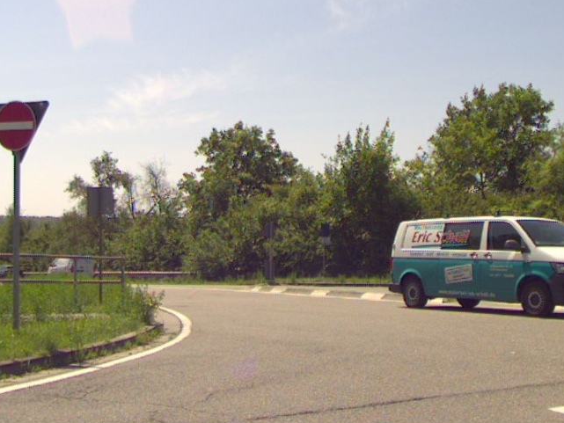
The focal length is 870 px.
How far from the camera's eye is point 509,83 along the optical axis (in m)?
48.9

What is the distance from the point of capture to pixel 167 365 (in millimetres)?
8623

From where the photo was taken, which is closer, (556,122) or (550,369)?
(550,369)

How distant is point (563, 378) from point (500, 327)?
14.9ft

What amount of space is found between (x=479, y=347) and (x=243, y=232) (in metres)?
36.8

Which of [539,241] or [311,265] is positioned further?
[311,265]

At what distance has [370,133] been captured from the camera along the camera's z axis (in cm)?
4361

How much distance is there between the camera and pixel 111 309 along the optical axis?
1263 centimetres

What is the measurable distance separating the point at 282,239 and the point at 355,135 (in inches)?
256

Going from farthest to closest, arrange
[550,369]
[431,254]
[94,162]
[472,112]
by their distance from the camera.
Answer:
[94,162], [472,112], [431,254], [550,369]

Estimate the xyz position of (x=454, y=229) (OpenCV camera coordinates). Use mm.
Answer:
(3615, 388, 18813)

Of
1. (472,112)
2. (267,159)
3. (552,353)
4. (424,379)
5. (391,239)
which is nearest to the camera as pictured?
(424,379)

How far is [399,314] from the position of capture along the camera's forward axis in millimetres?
15118

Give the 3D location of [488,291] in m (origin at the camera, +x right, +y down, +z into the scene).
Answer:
(4.08, 1.53, 17.71)

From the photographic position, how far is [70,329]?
998 cm

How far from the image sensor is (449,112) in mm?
51481

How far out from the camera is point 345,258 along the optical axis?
44222 mm

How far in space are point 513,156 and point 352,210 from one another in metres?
10.2

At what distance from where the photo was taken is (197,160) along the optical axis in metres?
58.3

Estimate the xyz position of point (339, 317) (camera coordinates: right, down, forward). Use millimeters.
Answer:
(941, 1715, 14735)

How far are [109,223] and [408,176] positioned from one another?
29.7m

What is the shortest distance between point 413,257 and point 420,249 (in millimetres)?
240
